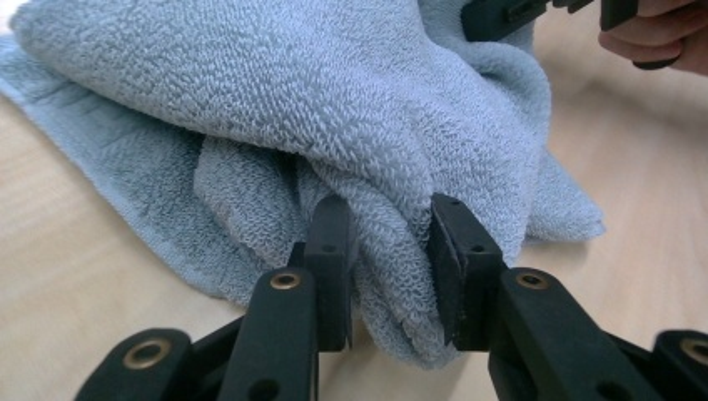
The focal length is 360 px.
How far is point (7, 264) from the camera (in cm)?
12.6
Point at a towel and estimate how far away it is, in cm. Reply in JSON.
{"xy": [229, 109], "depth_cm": 9.4}
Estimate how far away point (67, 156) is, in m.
0.143
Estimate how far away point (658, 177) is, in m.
0.224
